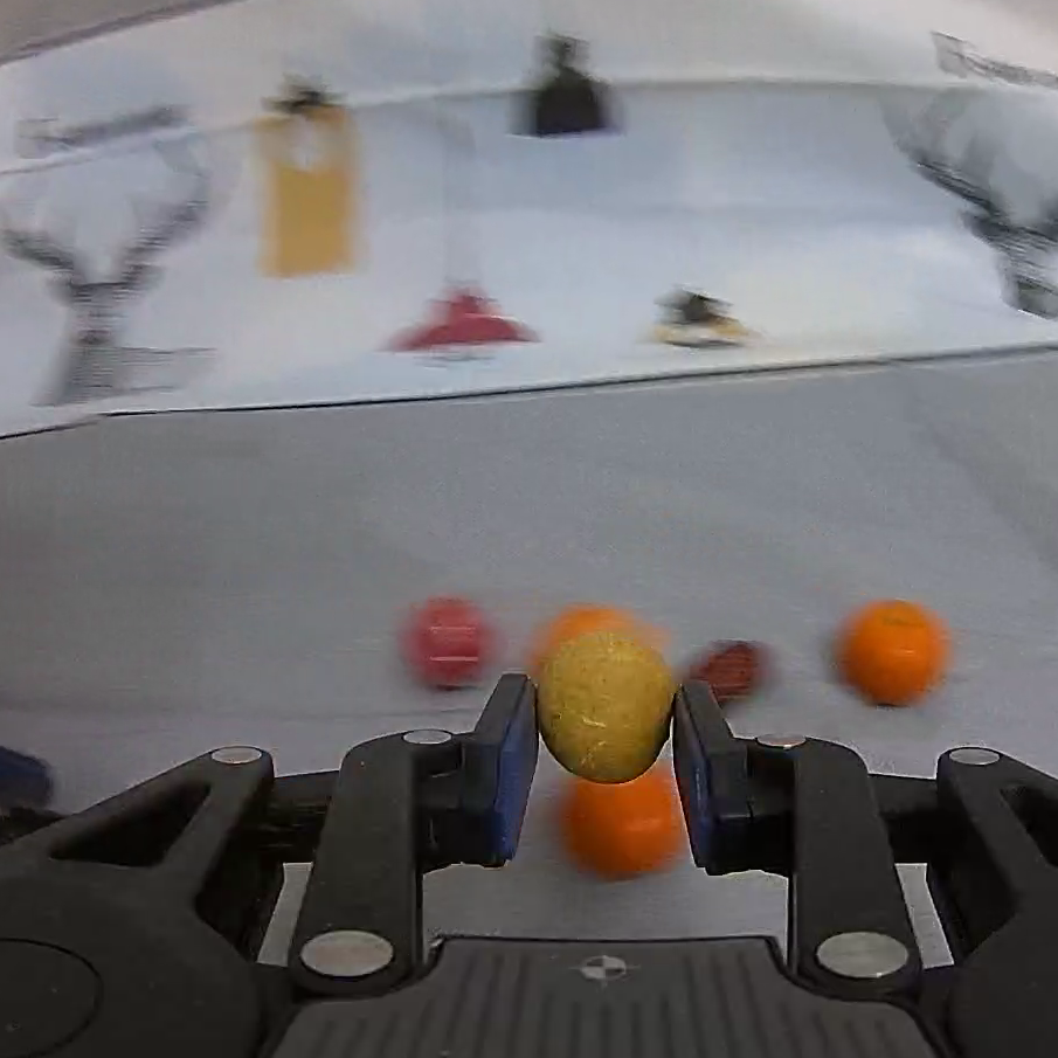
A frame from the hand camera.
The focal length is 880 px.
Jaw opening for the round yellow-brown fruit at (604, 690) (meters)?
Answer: Around 0.020 m, I'd say.
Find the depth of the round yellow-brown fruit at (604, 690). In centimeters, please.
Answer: Close to 13.2 cm.
